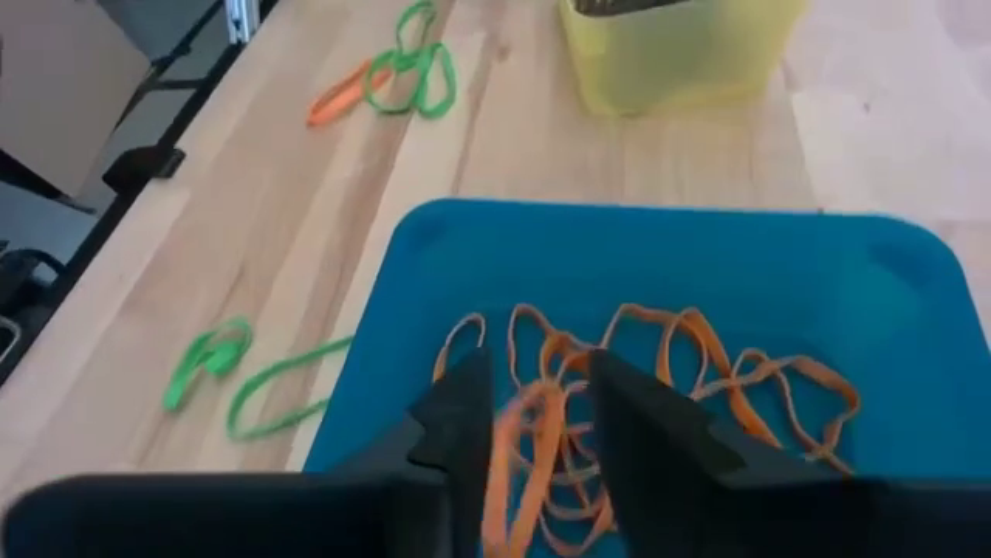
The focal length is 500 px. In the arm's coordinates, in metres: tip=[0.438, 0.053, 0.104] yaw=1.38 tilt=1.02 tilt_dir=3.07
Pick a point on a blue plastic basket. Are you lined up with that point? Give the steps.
Blue plastic basket: at (833, 287)
Where the gripper would land if it went straight down: (579, 489)
Offset right in the picture ≈ 0.095 m
Offset up in the picture ≈ 0.052 m
Picture right, in the arm's axes = (cos(yaw), sin(yaw)) = (cos(1.38), sin(1.38)) = (0.190, 0.982)
Picture up, in the arm's axes = (-sin(yaw), cos(yaw)) = (-0.982, 0.190)
Move = offset right × picture right + offset up × picture up = 0.095 × (0.190, 0.982) + 0.052 × (-0.982, 0.190) = (-0.033, 0.103) m
Goal = tip + move = (0.438, 0.053) + (-0.033, 0.103) = (0.405, 0.156) m
Length of the move = √((-0.033)² + 0.103²) = 0.108 m
Lined up (within 0.02 m)? 0.108 ≥ 0.02, so no
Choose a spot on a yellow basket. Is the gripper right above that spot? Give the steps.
Yellow basket: at (689, 53)
Where the gripper would land if it went straight down: (579, 489)
Offset right in the picture ≈ 0.083 m
Offset up in the picture ≈ 0.209 m
Picture right, in the arm's axes = (cos(yaw), sin(yaw)) = (cos(1.38), sin(1.38)) = (0.190, 0.982)
Picture up, in the arm's axes = (-sin(yaw), cos(yaw)) = (-0.982, 0.190)
Move = offset right × picture right + offset up × picture up = 0.083 × (0.190, 0.982) + 0.209 × (-0.982, 0.190) = (-0.189, 0.121) m
Goal = tip + move = (0.438, 0.053) + (-0.189, 0.121) = (0.249, 0.174) m
Length of the move = √((-0.189)² + 0.121²) = 0.224 m
Lined up (within 0.02 m)? 0.224 ≥ 0.02, so no
